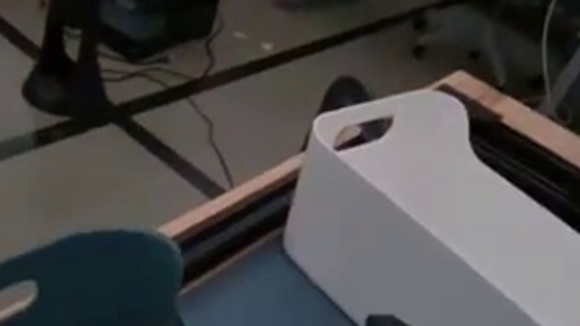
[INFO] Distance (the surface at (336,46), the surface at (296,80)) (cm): 46
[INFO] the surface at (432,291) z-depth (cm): 31
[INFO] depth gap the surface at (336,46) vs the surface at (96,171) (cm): 119
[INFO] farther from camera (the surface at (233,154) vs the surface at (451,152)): surface at (233,154)
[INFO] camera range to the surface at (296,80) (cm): 253
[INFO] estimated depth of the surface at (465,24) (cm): 355
